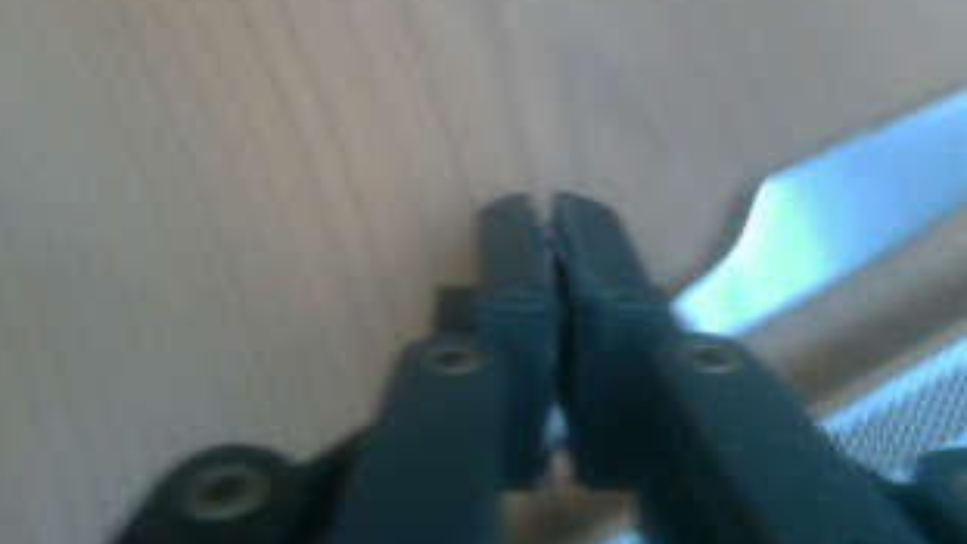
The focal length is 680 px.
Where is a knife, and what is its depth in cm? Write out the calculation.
Pixel: (841, 209)
Endpoints: (877, 128), (932, 222)
Size in the image = sqrt((932 - 877)**2 + (222 - 128)**2) = 109 px
Physical size ~ 2.1 cm
Depth = focal length * physical size / size in the image = 680 * 2.1 / 109 = 13.1 cm
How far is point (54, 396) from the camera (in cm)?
12.2
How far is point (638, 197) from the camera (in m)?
0.134
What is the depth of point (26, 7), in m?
0.128
